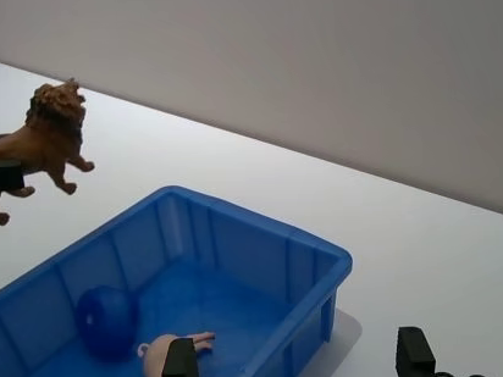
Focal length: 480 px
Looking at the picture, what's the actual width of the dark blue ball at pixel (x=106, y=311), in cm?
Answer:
~4.1 centimetres
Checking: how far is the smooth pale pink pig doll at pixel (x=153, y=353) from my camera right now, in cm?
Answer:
~31.6 centimetres
